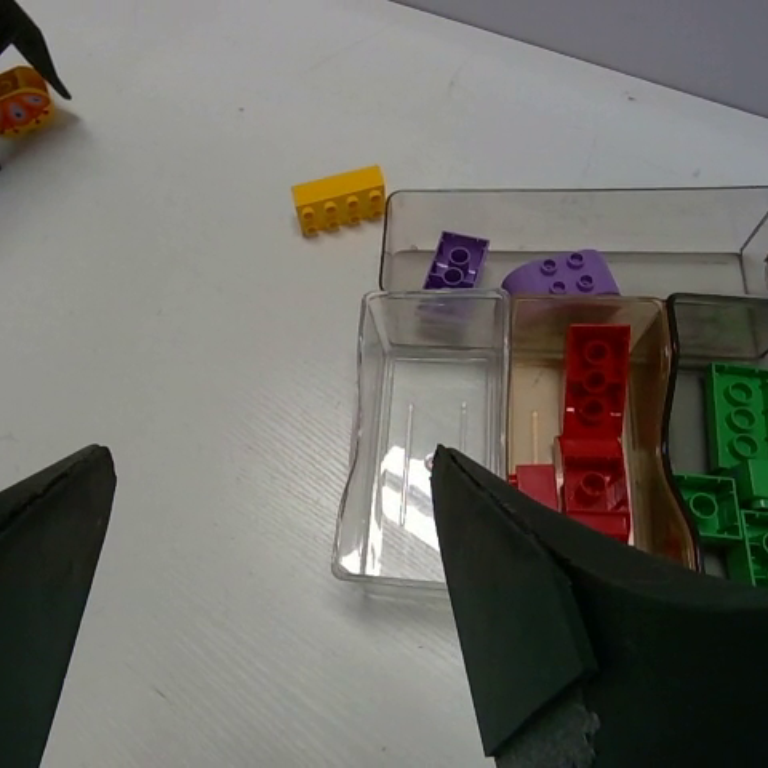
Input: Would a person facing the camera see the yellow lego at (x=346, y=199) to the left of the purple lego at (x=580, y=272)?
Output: no
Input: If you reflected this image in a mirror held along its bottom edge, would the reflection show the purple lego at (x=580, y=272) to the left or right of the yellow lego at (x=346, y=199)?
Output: right
